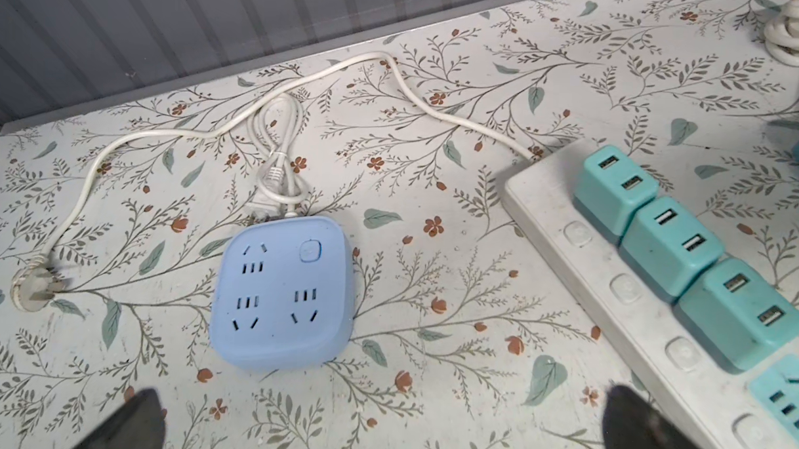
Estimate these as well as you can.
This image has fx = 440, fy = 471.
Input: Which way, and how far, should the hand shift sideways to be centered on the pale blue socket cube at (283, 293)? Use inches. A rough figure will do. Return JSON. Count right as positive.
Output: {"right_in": -3}
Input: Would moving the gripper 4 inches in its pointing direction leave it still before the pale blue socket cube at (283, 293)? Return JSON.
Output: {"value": true}
